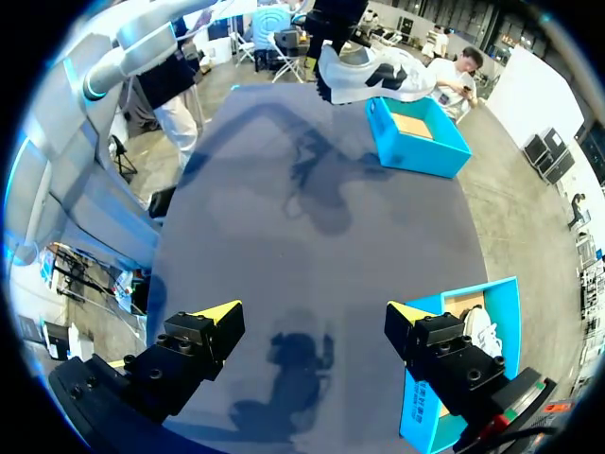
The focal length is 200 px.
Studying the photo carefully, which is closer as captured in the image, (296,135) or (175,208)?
(175,208)

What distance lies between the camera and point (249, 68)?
259.3cm

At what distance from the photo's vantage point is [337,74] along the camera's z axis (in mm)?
273

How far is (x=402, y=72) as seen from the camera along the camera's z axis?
276mm

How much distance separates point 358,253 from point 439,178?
0.43 metres

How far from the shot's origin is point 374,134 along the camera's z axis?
2.054 feet

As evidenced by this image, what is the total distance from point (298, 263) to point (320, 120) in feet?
1.76

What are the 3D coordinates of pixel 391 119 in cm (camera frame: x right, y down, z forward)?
(21.9, -32.5, 47.8)

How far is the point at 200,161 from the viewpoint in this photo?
54.8 cm

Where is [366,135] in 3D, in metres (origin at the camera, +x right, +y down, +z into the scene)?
(0.181, -0.347, 0.638)

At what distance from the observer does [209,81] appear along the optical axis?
2.40m

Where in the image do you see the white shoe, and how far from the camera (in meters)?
[373, 76], 0.277 meters

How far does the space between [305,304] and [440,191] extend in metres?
0.55

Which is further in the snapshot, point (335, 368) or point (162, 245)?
point (162, 245)

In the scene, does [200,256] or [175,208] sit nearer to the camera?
[200,256]

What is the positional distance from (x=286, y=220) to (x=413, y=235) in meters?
0.33

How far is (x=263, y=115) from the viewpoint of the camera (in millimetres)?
659

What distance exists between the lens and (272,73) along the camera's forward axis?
2453 mm
